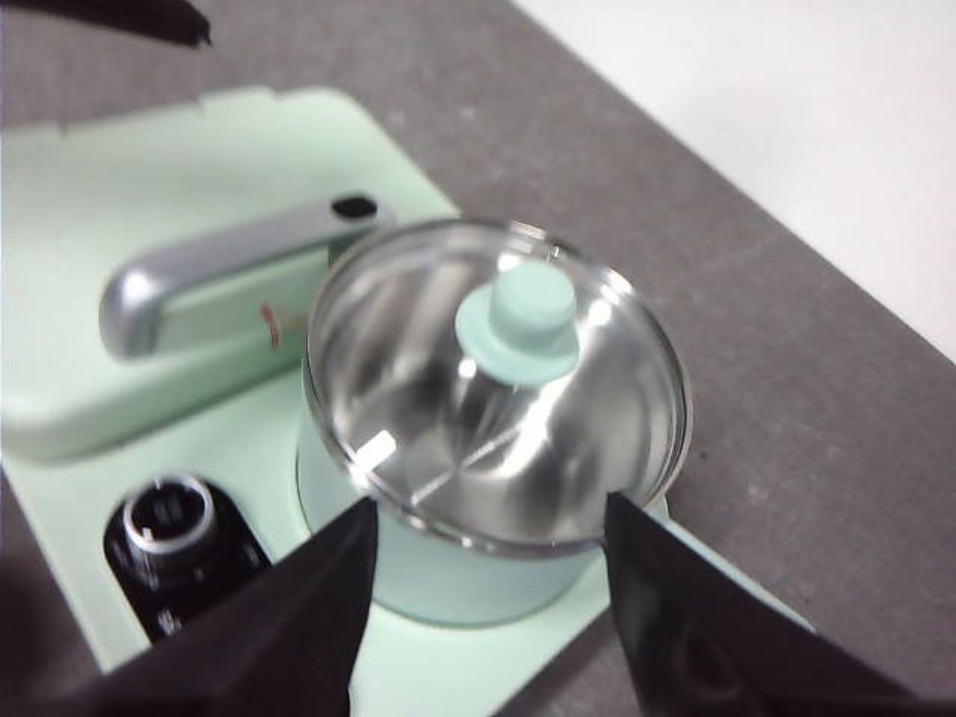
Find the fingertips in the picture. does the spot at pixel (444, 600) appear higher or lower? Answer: lower
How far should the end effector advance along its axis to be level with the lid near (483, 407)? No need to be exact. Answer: 8 in
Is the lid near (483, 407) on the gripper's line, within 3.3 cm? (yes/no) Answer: no
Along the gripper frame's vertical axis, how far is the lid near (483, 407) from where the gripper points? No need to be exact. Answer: 3 in down
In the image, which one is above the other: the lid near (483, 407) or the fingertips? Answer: the lid near (483, 407)
